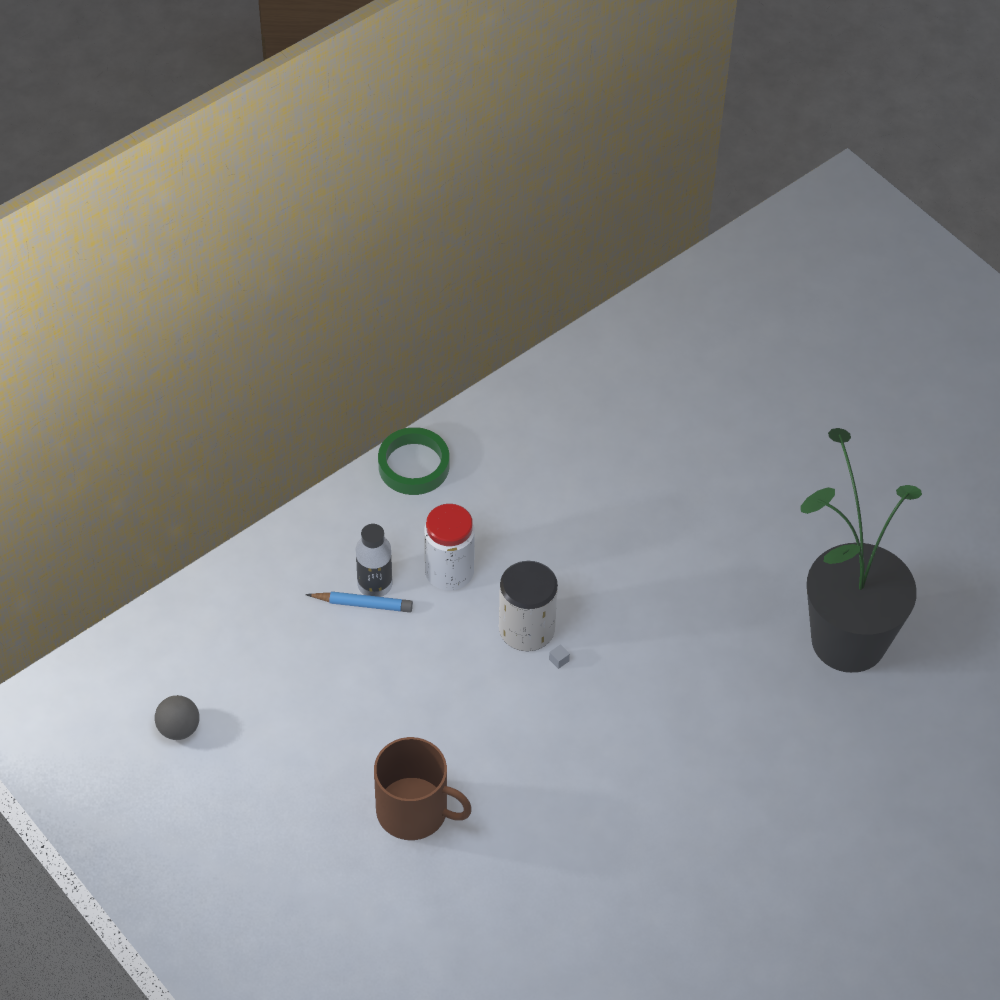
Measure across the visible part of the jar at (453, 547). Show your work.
True size ≈ 6.2 cm
Edge pixels: (425, 547), (473, 547)
Size in pixels = 473 − 425 = 48 px
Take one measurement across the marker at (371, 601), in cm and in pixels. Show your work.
True size ≈ 14.3 cm
Edge pixels: (305, 594), (412, 606)
Size in pixels = √((412 − 305)² + (606 − 594)²) = 108 px
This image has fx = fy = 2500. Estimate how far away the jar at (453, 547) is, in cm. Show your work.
Distance = focal length × true size ÷ size in pixels = 2500 × 6.2 ÷ 48 = 322.9 cm
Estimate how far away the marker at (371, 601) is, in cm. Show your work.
Distance = focal length × true size ÷ size in pixels = 2500 × 14.3 ÷ 108 = 331.0 cm
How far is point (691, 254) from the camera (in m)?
3.662
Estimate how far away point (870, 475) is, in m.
3.434
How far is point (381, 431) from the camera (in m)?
3.995
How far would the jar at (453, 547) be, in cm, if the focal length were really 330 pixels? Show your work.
Distance = focal length × true size ÷ size in pixels = 330 × 6.2 ÷ 48 = 42.6 cm
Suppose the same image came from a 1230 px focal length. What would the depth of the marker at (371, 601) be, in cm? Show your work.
Distance = focal length × true size ÷ size in pixels = 1230 × 14.3 ÷ 108 = 162.9 cm
